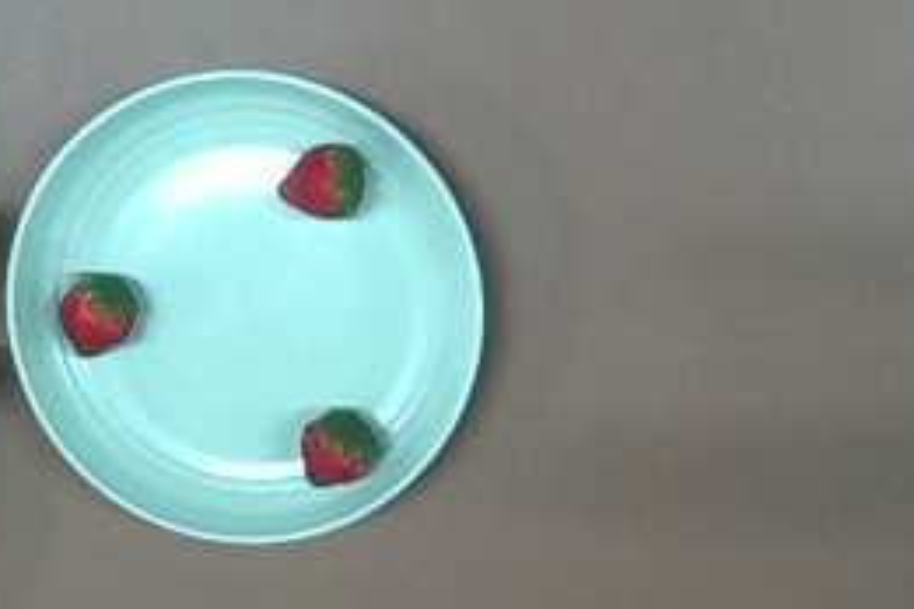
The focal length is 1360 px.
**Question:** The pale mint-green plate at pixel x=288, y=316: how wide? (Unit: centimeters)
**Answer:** 19.6 centimeters

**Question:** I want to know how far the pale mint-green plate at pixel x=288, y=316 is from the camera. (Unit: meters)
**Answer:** 0.582 meters

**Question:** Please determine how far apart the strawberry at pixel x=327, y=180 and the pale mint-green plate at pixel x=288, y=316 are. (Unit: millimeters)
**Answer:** 69 millimeters

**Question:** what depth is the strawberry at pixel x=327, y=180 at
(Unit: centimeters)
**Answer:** 54.3 centimeters

